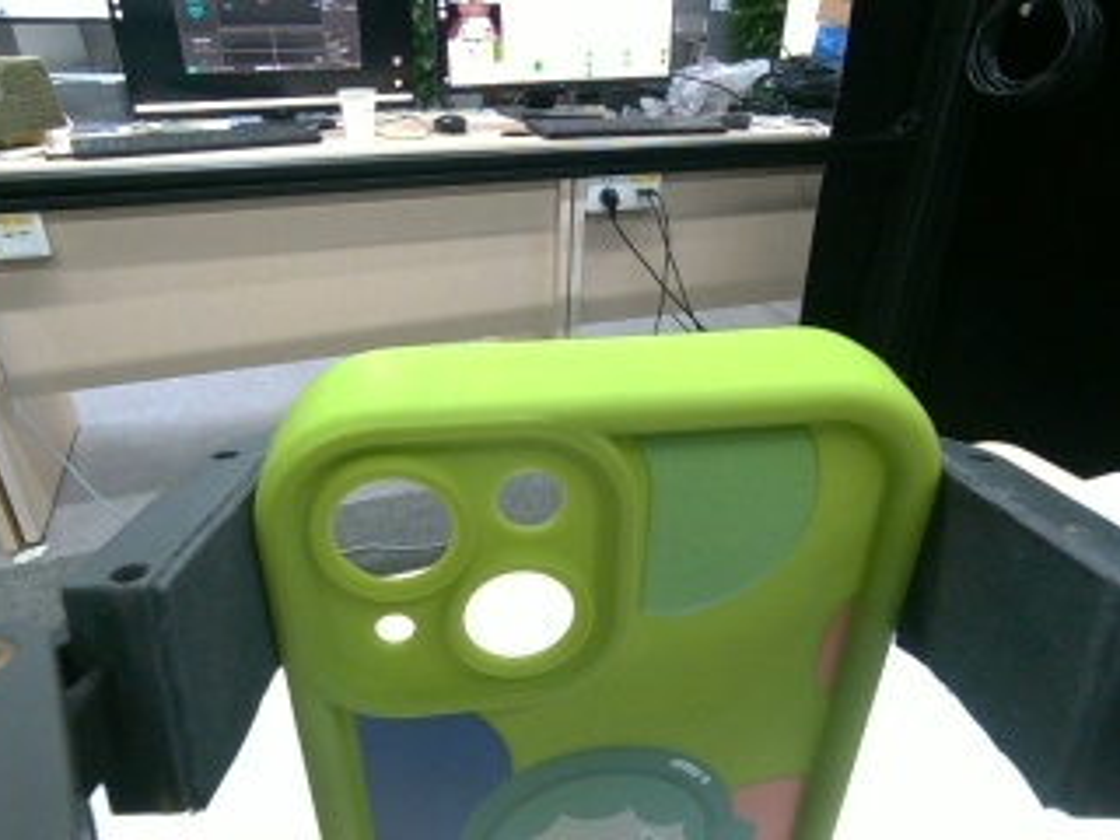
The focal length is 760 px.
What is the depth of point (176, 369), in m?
1.528
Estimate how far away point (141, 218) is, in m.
1.370
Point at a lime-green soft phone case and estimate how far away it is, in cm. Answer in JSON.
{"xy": [593, 673], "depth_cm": 9.1}
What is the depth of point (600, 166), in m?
1.134
